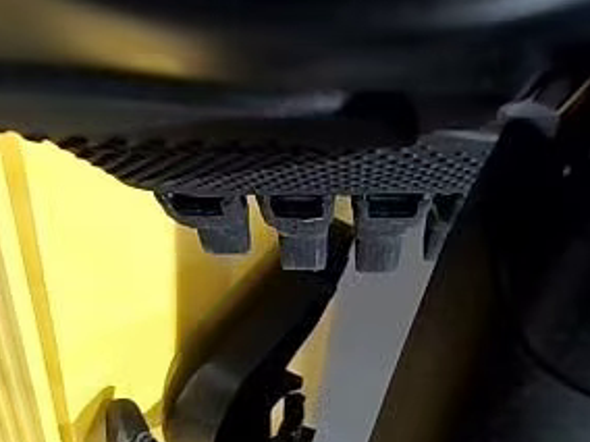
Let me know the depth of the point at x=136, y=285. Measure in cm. 37.3cm, roughly.
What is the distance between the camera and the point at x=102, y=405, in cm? Its depth is about 38.6cm.
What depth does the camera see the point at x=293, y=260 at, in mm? Its depth is about 142mm.
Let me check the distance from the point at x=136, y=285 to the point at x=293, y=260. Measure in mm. I'd say 251mm.
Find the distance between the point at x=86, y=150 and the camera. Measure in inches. 3.5in or so.
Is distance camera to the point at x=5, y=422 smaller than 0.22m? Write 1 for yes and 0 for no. 0
